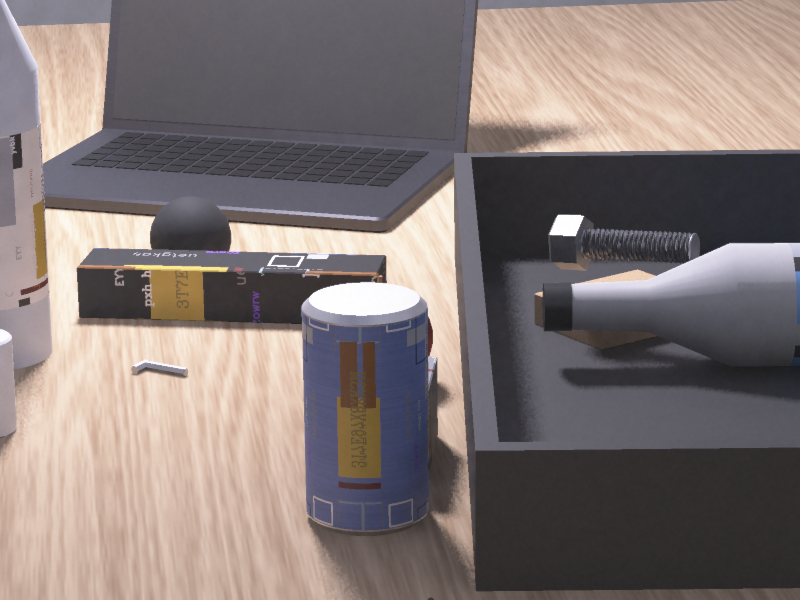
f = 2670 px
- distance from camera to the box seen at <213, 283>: 1.76 m
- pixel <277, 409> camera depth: 1.60 m
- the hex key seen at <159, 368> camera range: 1.66 m
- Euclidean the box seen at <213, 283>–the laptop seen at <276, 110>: 0.46 m
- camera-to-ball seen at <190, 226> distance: 1.83 m
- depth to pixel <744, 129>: 2.26 m
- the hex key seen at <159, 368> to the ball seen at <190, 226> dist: 0.19 m
